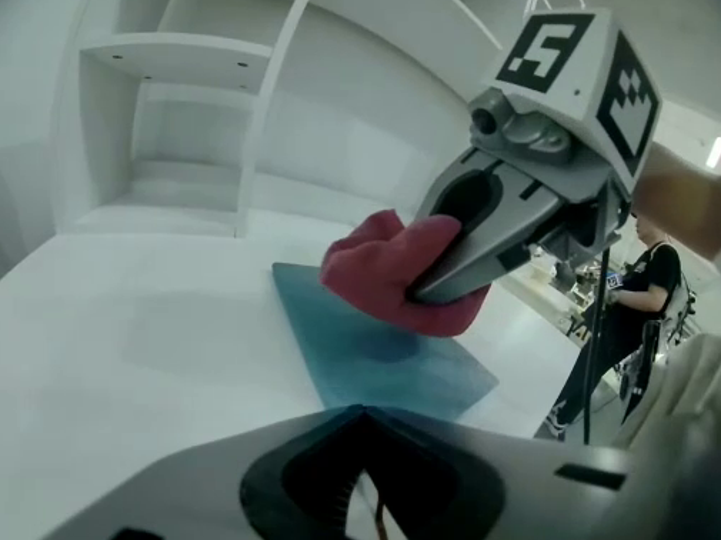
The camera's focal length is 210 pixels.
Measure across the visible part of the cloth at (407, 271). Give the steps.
True size ≈ 6.8 cm
Endpoints: (386, 321), (431, 216)
Size in pixels = √((431 − 386)² + (321 − 216)²) = 114 px
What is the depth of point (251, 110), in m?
0.35
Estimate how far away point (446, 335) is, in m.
0.16
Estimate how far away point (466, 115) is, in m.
0.54
